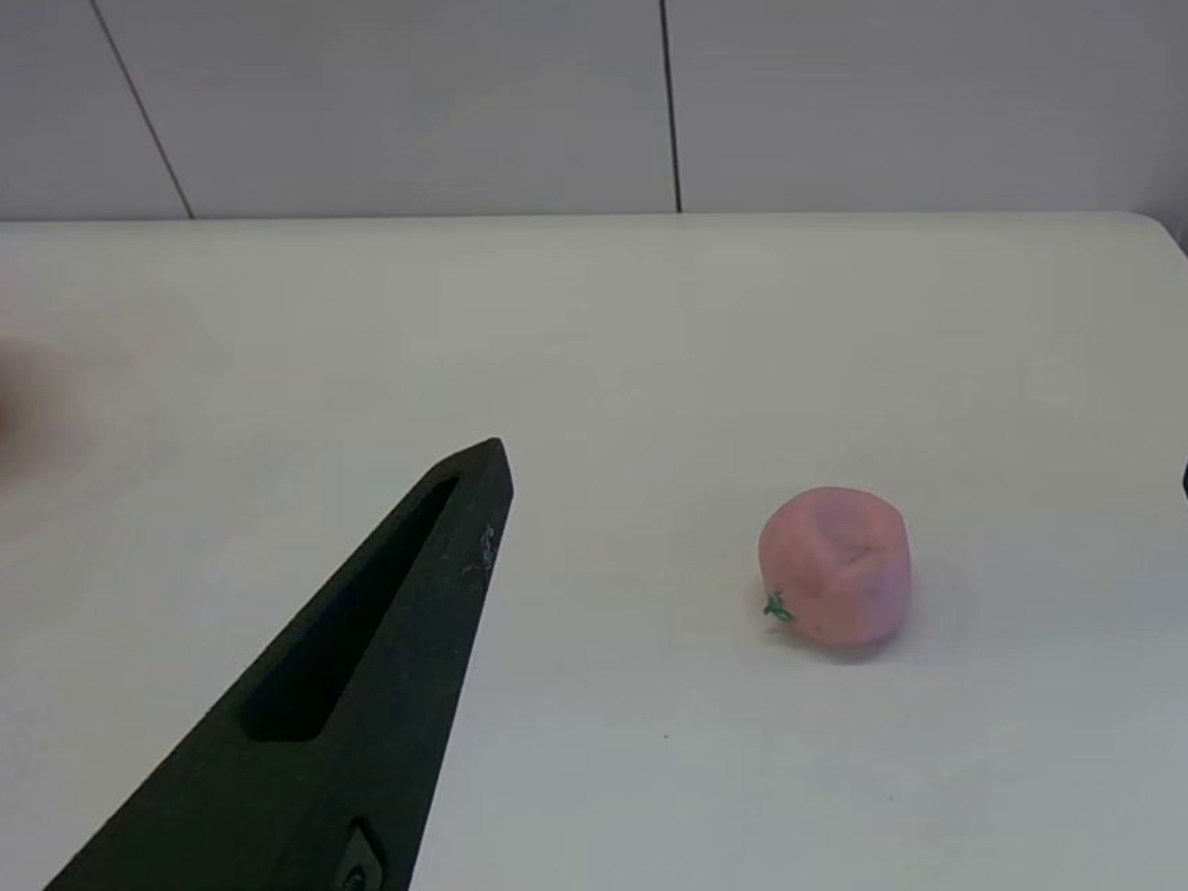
Q1. How far away does the peach sit from the point where this was shot (meters)? Digits only.
A1. 0.375

Q2. open gripper how much for the peach (meters)? Digits only.
A2. 0.065

